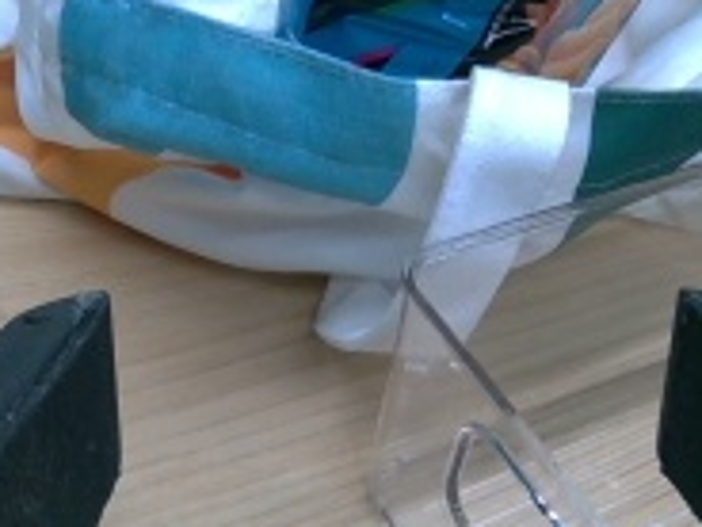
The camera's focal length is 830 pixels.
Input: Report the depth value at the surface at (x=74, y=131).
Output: 23.9 cm.
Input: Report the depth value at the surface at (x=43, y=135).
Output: 25.4 cm.
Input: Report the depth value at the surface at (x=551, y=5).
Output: 22.4 cm.
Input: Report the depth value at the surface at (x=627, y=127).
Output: 21.5 cm.
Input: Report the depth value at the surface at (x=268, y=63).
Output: 19.8 cm.
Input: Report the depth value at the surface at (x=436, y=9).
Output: 21.9 cm.
